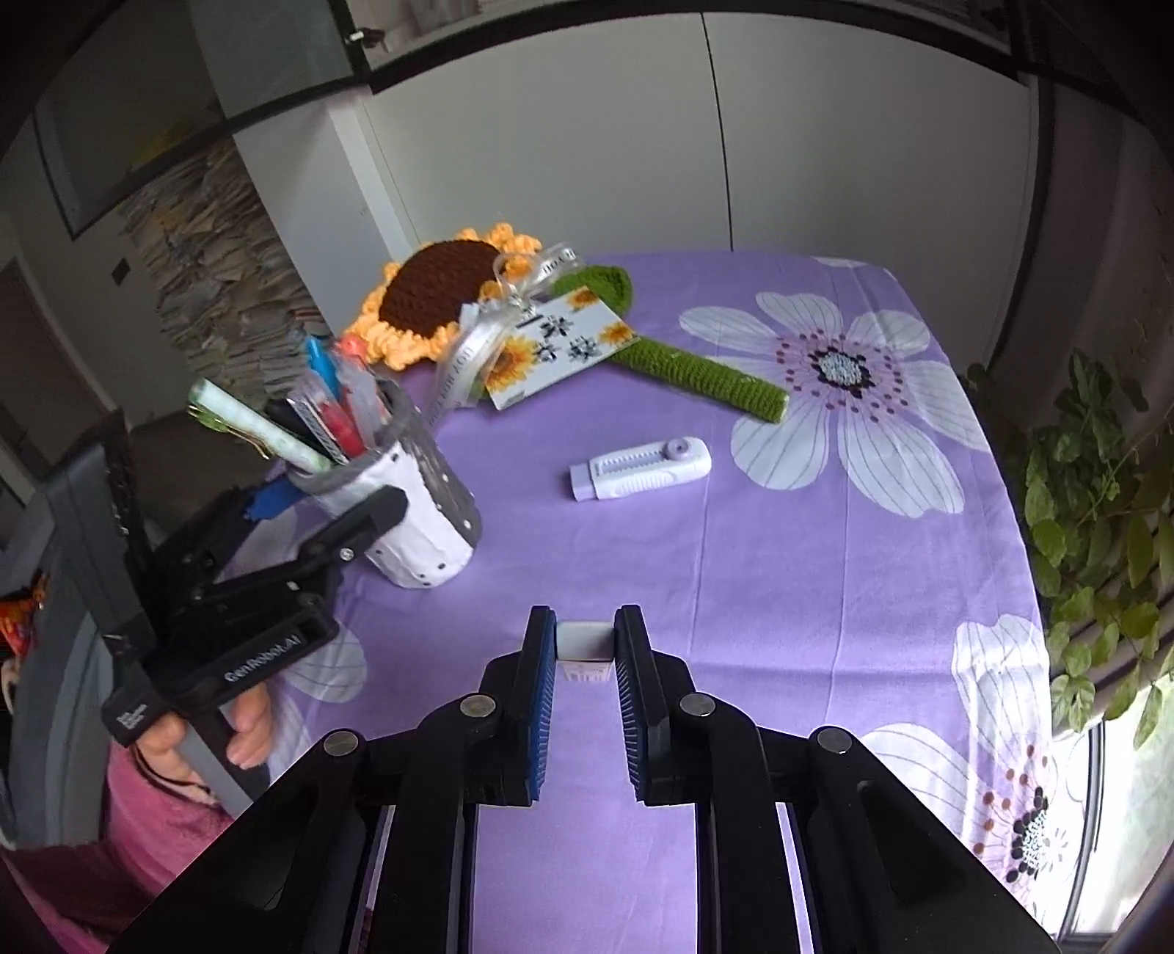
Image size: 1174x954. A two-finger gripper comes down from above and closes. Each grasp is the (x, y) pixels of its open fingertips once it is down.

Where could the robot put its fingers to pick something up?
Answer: [[635, 442], [663, 506]]

